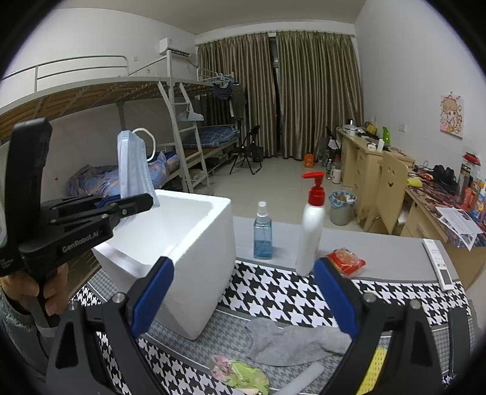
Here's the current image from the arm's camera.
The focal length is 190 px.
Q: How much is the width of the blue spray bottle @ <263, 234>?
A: about 3.6 cm
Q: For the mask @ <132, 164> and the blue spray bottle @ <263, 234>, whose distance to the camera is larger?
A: the blue spray bottle
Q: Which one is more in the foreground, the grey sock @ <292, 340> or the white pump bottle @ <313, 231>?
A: the grey sock
